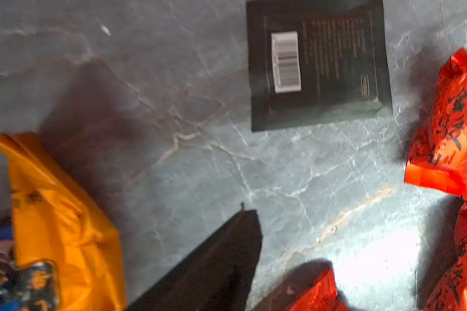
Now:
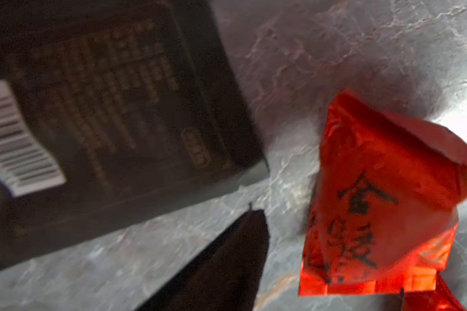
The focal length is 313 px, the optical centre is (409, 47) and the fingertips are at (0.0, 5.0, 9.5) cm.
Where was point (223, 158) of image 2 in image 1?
[375, 96]
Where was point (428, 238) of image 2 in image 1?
out of view
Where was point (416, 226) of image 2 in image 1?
out of view
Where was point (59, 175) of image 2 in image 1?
[299, 85]
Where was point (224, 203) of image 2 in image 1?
[365, 126]
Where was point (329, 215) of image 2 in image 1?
[440, 114]
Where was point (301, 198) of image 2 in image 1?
[403, 135]
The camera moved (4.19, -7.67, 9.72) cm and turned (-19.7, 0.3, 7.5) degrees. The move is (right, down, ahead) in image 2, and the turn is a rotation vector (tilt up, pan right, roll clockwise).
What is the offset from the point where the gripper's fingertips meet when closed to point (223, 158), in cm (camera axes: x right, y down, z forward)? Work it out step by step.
Same point in image 1: (375, 96)
Lens distortion: small
With the camera's turn undone = (375, 96) rotated by (19.7, -0.3, -7.5) degrees = (373, -8)
Parallax in y = -8 - 158 = -166 px
Pixels from centre = -8 - 47 = -55 px
Depth = (focal length * move down - pixels from centre * move ahead) / parallax = (313 * (-7.67) - (-55) * 9.72) / (-166) = (-2400.71 - (-534.6)) / (-166) = -1866.11 / (-166) = 11.2 cm
Right of the camera: about -6.7 cm
Down from the camera: about 3.7 cm
From the fingertips = (right, down, depth) - fingertips = (-6.7, 3.7, 11.2) - (0.0, 5.0, 9.5) = (-6.7, -1.3, 1.7) cm
If I closed now, would that point be between the fingertips? no
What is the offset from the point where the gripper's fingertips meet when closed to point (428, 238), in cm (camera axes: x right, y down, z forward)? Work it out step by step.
Same point in image 1: out of view, so can't triangulate
Depth by eye: about 8.6 cm
Right of the camera: about 0.5 cm
Down from the camera: about 4.9 cm
From the fingertips = (right, down, depth) - fingertips = (0.5, 4.9, 8.6) - (0.0, 5.0, 9.5) = (0.5, -0.1, -0.9) cm
If I closed now, would that point be between the fingertips? yes
